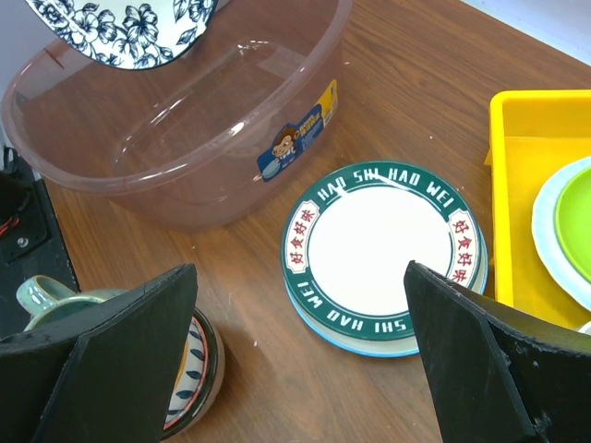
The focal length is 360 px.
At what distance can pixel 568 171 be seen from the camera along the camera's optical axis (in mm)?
362

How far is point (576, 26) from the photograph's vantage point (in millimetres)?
474

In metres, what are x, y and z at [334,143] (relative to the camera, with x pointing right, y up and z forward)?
(0.043, 0.113, 0.490)

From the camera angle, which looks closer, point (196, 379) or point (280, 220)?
point (196, 379)

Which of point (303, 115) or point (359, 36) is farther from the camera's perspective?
point (359, 36)

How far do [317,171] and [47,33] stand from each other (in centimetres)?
60.0

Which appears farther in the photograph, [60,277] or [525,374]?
[60,277]

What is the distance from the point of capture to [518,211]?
15.48 inches

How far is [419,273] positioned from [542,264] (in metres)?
0.308

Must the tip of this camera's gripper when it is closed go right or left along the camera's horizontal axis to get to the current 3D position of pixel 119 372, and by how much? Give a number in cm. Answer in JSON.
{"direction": "left", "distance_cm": 4.3}

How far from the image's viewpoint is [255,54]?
23.83 inches

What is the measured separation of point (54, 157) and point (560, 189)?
552mm

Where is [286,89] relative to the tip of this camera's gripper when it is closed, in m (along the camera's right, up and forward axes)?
(-0.013, 0.143, 0.181)

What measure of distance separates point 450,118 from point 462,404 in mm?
443

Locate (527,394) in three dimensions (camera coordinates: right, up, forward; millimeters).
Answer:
(43, -32, 68)

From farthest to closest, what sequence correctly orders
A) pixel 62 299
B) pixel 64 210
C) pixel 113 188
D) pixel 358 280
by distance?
pixel 64 210
pixel 358 280
pixel 113 188
pixel 62 299

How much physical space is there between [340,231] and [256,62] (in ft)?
1.175

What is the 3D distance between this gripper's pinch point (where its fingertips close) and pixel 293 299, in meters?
0.228

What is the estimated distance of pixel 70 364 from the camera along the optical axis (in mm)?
69

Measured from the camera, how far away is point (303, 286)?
0.372m

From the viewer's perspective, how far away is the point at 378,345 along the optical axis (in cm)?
32.9

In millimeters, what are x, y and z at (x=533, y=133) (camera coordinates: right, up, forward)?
(270, 110, 421)

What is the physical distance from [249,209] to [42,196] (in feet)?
1.164

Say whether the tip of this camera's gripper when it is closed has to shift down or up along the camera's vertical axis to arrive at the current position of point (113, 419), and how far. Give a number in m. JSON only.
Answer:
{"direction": "down", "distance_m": 0.027}

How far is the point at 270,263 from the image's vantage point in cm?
43.2

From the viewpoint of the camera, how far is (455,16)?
550 millimetres

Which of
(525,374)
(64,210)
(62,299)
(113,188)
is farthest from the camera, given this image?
(64,210)
